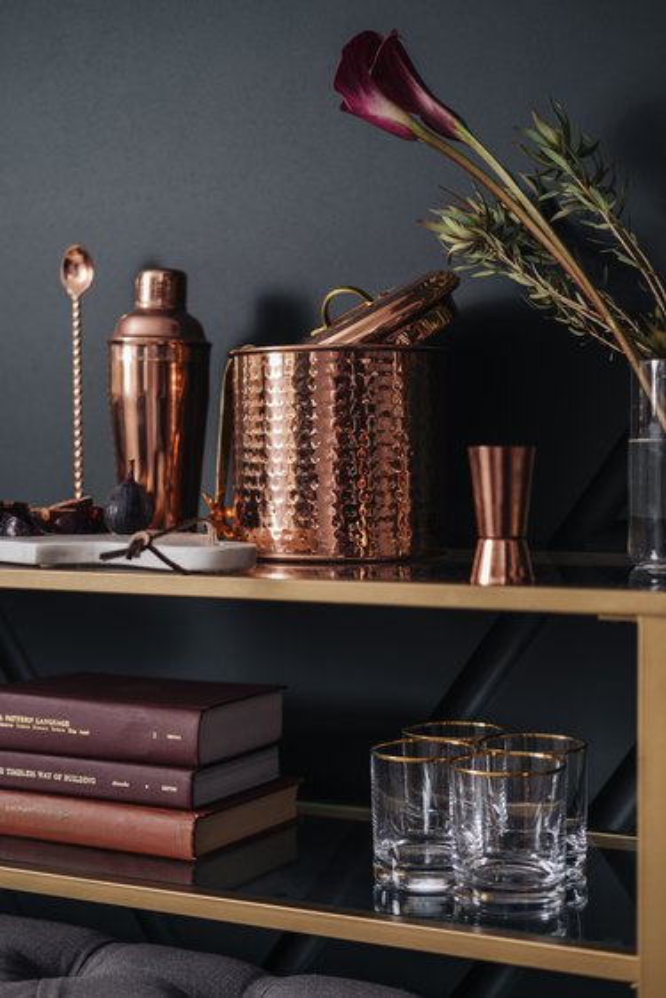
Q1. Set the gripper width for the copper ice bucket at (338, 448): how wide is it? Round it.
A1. Around 0.2 meters

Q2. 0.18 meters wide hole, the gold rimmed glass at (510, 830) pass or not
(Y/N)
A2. Y

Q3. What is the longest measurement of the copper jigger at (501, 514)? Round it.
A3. Around 0.1 meters

